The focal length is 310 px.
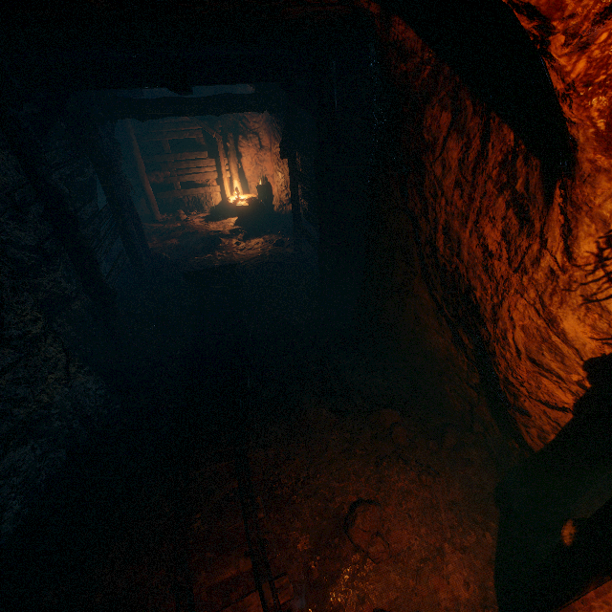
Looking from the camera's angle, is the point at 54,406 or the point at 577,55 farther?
the point at 54,406

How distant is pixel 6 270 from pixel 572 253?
5652mm

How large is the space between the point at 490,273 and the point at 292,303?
184 inches

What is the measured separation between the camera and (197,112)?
6.54m

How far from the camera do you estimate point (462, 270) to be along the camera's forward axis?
10.3ft

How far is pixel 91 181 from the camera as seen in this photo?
697 centimetres

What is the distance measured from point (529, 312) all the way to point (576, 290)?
0.39 meters

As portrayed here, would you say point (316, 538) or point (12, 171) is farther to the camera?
point (12, 171)

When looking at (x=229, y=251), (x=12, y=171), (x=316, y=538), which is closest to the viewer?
(x=316, y=538)

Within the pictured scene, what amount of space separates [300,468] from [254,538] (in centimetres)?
94

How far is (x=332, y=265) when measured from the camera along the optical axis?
613 centimetres

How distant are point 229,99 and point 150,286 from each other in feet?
15.4

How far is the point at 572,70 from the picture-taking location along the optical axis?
1307 millimetres

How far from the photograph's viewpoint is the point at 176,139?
11789 millimetres

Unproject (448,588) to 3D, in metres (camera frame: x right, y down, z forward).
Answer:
(1.35, 2.67, 2.89)

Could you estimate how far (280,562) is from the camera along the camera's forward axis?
3.12 meters

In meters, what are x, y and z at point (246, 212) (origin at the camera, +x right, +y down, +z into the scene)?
(-2.33, -3.64, 11.95)

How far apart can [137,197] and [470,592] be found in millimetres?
14930

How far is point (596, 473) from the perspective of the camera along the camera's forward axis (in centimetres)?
289

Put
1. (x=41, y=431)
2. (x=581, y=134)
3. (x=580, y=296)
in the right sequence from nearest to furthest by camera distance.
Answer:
(x=581, y=134) < (x=580, y=296) < (x=41, y=431)

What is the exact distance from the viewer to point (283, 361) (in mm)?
5418

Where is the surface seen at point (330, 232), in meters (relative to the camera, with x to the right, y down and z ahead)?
(0.46, -1.38, 5.76)

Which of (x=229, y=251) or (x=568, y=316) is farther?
(x=229, y=251)
